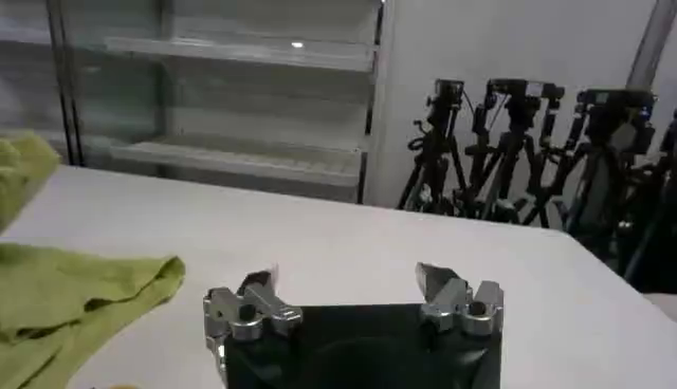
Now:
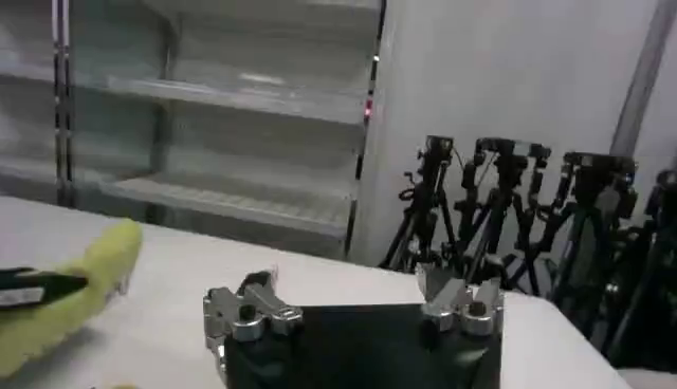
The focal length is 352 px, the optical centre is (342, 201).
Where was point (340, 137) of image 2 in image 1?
[345, 89]
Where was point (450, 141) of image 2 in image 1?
[460, 83]
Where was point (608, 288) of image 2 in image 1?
[620, 224]
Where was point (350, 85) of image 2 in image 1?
[356, 29]
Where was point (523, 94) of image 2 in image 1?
[535, 31]
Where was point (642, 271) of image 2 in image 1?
[655, 207]
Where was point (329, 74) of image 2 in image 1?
[331, 21]
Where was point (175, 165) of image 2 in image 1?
[180, 126]
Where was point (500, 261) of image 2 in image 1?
[512, 206]
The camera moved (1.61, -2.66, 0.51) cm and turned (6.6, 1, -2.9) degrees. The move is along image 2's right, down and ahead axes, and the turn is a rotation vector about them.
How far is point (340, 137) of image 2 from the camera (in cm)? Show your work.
Match in image 1: (345, 89)
Lens distortion: small
With the camera's turn undone = (345, 89) rotated by (-6.6, -1, 2.9) degrees = (343, 132)
Shift in y = 132 − 137 = -5 px, too small to triangulate
Estimated depth ≈ 147.9 cm
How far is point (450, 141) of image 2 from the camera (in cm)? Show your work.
Match in image 1: (460, 83)
Lens distortion: small
With the camera's turn undone = (460, 83) rotated by (-6.6, -1, 2.9) degrees = (454, 133)
Shift in y = 133 − 141 = -8 px, too small to triangulate
Estimated depth ≈ 109.9 cm
